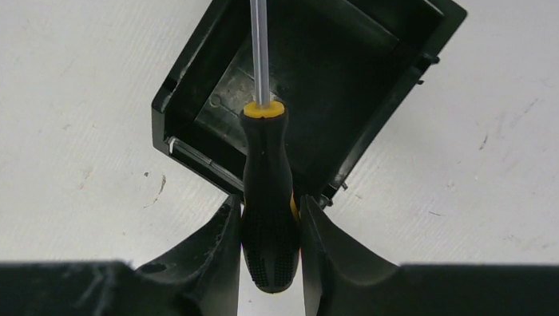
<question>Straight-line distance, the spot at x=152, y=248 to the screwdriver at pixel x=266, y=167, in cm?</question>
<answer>21.7 centimetres</answer>
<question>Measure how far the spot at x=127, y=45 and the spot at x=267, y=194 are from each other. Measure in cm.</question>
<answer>20.6 centimetres</answer>
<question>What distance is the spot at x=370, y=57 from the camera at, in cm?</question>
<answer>26.4 centimetres</answer>
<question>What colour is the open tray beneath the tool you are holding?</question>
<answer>Black</answer>
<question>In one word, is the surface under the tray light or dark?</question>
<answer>Light</answer>
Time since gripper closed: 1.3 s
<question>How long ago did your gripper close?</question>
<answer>1.3 s ago</answer>
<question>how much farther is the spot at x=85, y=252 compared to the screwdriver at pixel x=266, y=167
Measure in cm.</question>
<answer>17.5 centimetres</answer>
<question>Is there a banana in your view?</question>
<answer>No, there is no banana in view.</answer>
